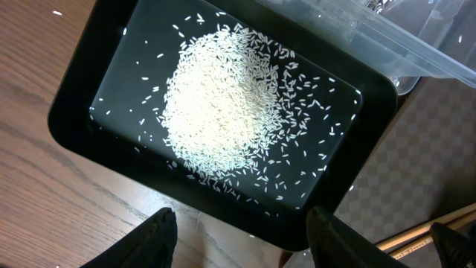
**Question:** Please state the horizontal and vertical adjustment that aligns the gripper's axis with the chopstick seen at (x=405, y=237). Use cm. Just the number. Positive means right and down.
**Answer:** 20.0, 16.4

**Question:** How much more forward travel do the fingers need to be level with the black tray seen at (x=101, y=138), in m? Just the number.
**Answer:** 0.150

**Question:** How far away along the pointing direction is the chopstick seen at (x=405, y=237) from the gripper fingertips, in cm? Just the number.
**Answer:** 13.3

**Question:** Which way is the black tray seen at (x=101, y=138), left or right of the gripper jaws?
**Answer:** left

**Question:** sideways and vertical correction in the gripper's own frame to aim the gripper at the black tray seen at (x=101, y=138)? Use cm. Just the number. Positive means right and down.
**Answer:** -14.2, 4.0

